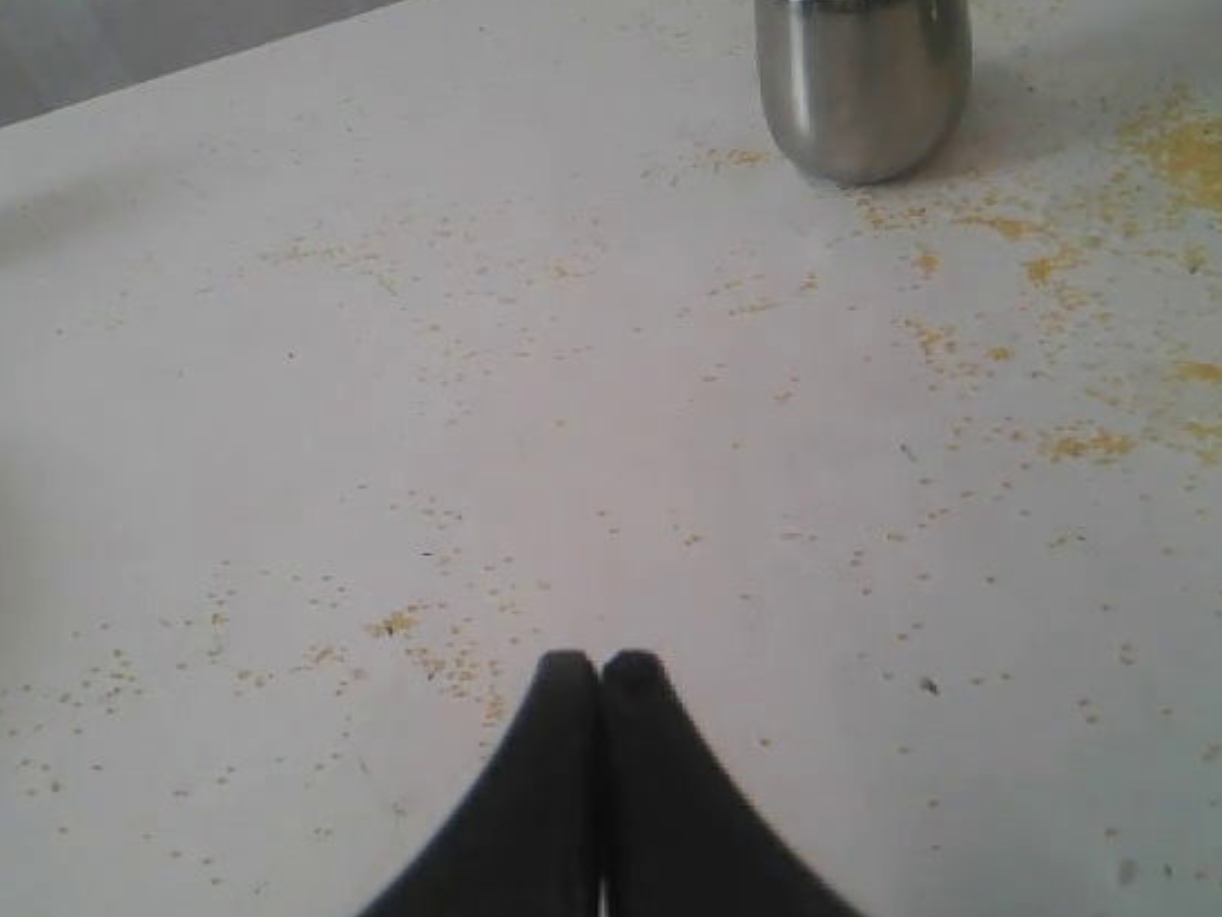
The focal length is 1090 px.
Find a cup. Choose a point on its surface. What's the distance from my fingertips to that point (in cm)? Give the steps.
Where the fingertips would meet: at (598, 732), depth ≈ 12.0 cm
Cup: at (861, 32), depth ≈ 35.7 cm
Forward = object depth − fingertip depth = 35.7 − 12.0 = 23.7 cm
Right of the fingertips ≈ 8.8 cm
Down from the fingertips ≈ -16.3 cm
Distance = √(forward² + right² + down²) = √(23.7² + 8.8² + (-16.3)²) = 30.1 cm
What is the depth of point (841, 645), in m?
0.267
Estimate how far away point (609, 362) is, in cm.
37.0
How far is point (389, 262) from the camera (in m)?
0.456
